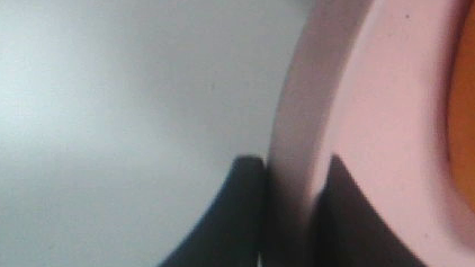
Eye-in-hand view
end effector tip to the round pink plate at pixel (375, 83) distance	3.8 cm
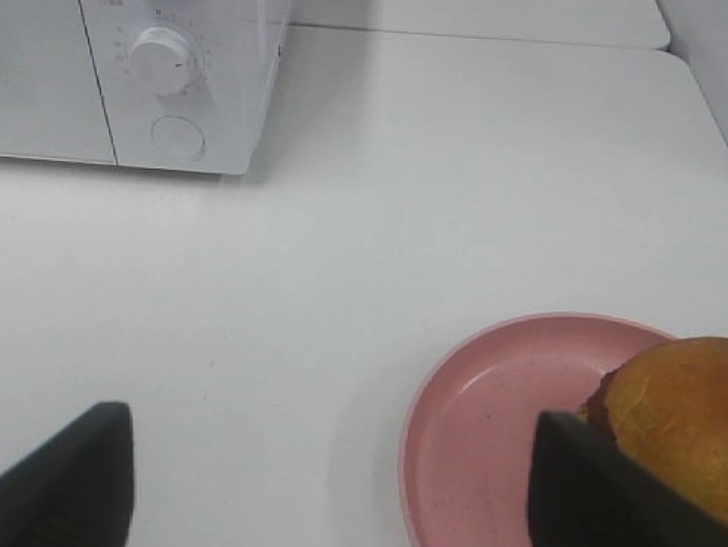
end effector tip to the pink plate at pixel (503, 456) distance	28.7 cm
